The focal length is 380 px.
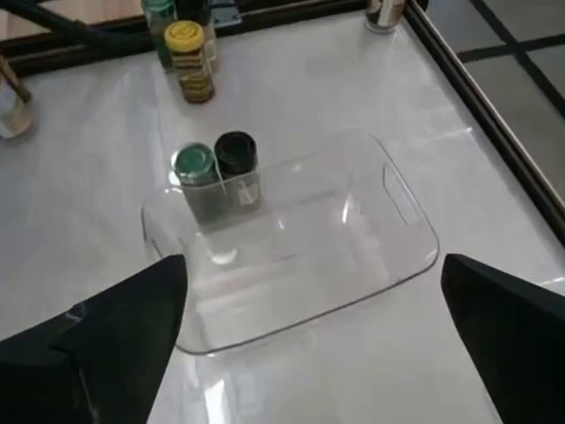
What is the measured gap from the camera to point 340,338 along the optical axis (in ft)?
1.357

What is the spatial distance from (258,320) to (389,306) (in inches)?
5.76

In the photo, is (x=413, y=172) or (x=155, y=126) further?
(x=155, y=126)

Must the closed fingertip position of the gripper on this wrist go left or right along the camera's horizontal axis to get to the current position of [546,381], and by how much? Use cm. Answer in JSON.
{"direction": "right", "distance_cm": 3.9}

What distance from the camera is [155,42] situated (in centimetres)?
55.9

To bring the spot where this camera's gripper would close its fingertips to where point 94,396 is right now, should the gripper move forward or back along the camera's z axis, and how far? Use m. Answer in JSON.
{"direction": "back", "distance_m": 0.047}

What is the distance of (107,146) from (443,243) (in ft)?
1.518

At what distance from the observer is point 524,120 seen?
1.656 meters

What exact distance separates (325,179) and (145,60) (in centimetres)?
35.8

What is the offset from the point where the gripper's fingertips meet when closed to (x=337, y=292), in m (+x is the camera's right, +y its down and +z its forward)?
(0.051, 0.073, 0.329)

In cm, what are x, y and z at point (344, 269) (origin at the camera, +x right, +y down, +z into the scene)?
(7.2, 6.7, 45.1)

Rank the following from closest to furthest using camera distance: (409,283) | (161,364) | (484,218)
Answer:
1. (161,364)
2. (409,283)
3. (484,218)

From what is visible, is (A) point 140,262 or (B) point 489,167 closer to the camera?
(A) point 140,262

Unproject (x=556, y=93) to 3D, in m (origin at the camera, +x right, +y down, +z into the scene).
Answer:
(1.255, -0.542, 1.733)

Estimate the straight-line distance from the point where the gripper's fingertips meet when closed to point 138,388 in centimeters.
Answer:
5.4

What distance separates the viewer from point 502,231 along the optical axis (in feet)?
1.547

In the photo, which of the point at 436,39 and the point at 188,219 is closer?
the point at 188,219

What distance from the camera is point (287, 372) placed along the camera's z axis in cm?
39.8

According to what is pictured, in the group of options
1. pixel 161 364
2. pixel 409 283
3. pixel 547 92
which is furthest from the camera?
pixel 547 92

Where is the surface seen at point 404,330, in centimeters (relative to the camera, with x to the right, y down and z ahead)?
(13.3, 12.9, 41.7)

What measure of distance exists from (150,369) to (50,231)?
18.57 inches

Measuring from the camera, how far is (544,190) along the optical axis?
0.489 m

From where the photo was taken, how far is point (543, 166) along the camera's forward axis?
1.534 meters

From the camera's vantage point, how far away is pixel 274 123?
55.5cm

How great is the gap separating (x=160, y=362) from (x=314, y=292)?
361mm

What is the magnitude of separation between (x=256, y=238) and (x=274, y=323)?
0.342 ft

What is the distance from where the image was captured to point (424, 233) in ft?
1.270
